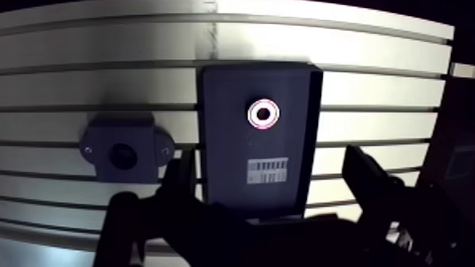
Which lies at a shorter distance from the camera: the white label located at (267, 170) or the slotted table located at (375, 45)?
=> It looks like the slotted table is nearer.
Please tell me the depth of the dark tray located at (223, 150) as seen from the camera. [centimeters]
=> About 36.2 centimeters.
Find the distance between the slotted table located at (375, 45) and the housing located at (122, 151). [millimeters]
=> I'd say 324 millimeters.
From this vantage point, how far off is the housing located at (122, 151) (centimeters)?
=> 34.6 centimeters.
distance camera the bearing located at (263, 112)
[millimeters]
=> Estimated at 341 millimeters.
